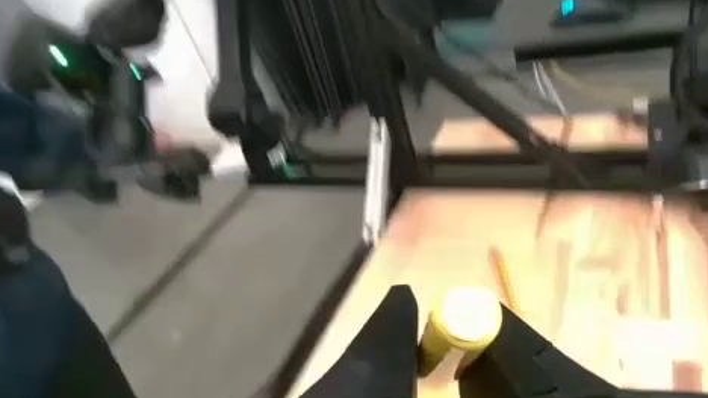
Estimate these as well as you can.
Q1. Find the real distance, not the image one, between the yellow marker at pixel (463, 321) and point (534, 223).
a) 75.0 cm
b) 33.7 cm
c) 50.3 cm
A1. c

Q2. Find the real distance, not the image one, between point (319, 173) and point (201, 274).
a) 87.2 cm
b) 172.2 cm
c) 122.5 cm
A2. b

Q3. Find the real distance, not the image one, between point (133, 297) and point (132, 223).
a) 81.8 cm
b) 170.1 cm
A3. a

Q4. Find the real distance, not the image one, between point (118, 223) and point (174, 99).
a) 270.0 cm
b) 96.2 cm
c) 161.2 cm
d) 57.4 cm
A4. b

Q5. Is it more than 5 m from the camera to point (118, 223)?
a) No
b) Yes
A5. a

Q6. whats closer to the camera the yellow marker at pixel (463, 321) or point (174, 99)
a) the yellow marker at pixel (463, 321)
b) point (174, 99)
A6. a

